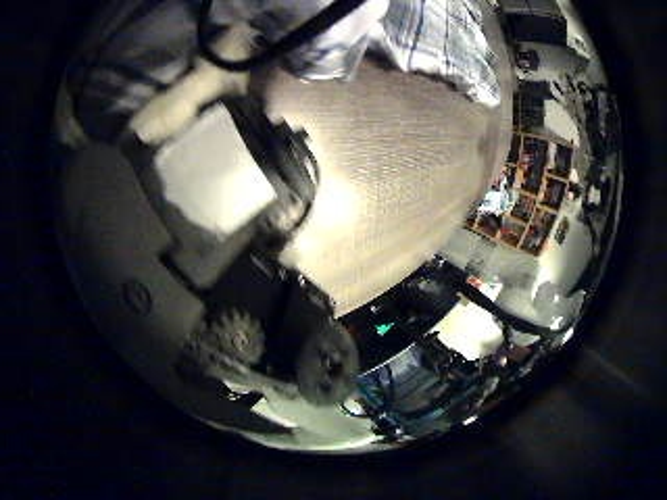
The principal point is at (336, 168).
1. So which is further, the point at (449, 219) or the point at (367, 198)?
the point at (449, 219)
2. So which is further, the point at (340, 303) or the point at (286, 101)?
the point at (340, 303)
3. So which is further, the point at (455, 167) or the point at (382, 144)?
the point at (455, 167)
